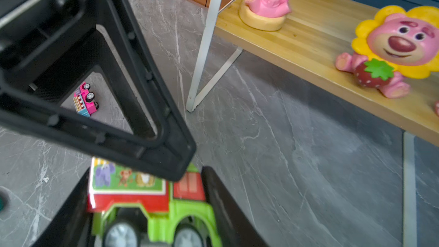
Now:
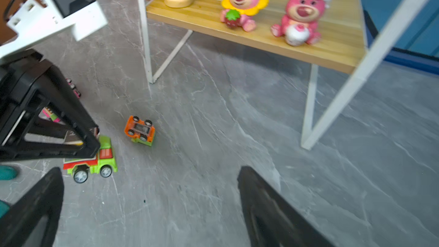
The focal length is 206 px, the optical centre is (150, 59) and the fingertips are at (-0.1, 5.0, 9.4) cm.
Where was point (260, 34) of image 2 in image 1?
[406, 105]
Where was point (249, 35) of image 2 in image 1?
[386, 102]
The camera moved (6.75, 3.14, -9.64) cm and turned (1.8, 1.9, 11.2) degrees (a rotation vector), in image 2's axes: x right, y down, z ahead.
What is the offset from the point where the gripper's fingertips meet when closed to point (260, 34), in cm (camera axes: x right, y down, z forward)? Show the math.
Match in image 1: (406, 105)
Lens distortion: small
Without the rotation = (406, 105) rotated by (-1.8, -1.9, -11.2) degrees = (395, 62)
Shift in x = 395 - 260 = 135 px
Pixels from centre = 395 - 150 = 245 px
Depth = (focal length * move right - pixels from centre * move ahead) / shift = (206 * 6.75 - 245 * (-9.64)) / 135 = (1390.5 - (-2361.8)) / 135 = 3752.3 / 135 = 27.8 cm
Right of the camera ~ 14.9 cm
Down from the camera ~ -3.2 cm
Offset = (right, down, depth) - fingertips = (14.9, -3.2, 27.8) - (-0.1, 5.0, 9.4) = (15.0, -8.2, 18.4) cm
Between the fingers? no
